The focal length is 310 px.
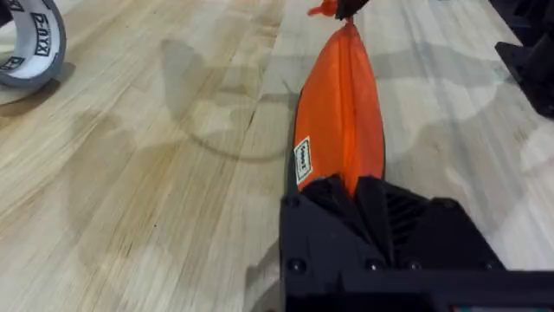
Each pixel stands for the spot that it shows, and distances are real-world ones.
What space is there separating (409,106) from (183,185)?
296mm

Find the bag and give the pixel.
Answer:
[340, 121]

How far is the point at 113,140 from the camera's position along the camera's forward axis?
28.7 cm

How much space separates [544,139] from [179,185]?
0.447 m

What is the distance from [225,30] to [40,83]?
24.2 centimetres

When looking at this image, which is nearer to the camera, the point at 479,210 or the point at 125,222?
the point at 125,222

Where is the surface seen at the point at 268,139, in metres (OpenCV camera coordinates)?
(-0.006, -0.020, 0.320)

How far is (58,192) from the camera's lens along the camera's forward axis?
0.245 metres

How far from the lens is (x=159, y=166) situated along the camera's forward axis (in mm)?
276

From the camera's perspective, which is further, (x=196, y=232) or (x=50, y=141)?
(x=50, y=141)

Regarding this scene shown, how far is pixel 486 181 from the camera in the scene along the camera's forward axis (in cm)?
33.2

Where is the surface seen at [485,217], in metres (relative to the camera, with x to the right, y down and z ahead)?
(0.200, 0.056, 0.299)

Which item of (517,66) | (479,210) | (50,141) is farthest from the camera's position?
(517,66)

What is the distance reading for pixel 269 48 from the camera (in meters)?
0.438

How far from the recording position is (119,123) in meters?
0.302

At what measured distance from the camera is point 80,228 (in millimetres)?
229

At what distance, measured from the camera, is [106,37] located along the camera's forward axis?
1.282ft

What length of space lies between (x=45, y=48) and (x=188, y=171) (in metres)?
0.189
